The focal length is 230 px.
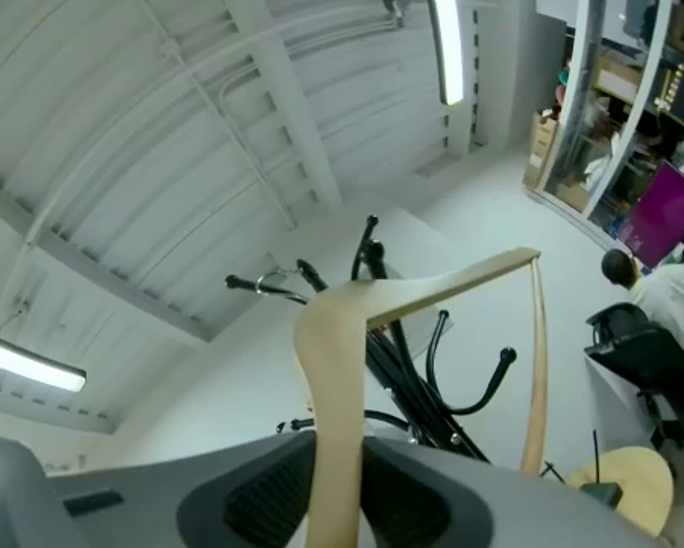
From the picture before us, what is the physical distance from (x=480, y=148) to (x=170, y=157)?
2877 mm

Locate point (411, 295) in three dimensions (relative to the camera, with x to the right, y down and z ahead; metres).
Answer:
(0.045, 0.013, 0.144)

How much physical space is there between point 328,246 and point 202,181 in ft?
3.01

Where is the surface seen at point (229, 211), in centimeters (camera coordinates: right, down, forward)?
(-76.3, -44.4, 149.2)

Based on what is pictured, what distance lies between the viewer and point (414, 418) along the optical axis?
24.6 centimetres

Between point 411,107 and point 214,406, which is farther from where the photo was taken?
point 411,107

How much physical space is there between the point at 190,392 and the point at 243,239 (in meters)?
1.29

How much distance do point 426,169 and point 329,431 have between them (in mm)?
2557

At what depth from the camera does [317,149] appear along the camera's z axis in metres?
1.43

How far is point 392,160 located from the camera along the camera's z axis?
2.05 meters

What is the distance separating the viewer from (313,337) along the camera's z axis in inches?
4.89

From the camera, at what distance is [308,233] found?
5.791ft

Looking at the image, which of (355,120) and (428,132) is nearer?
(355,120)

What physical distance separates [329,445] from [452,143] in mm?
2892

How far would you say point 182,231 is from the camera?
4.445ft

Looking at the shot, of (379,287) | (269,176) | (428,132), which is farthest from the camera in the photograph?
(428,132)

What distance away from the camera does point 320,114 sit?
145.8 cm

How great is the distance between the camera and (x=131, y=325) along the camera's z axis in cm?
138.9

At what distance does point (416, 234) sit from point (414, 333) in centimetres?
67.5

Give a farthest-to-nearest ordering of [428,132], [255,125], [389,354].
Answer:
[428,132], [255,125], [389,354]

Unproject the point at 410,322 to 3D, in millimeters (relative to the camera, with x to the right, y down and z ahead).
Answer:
(350, 242, 1123)

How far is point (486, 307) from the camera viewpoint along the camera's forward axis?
3.509ft

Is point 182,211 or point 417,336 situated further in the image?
point 182,211
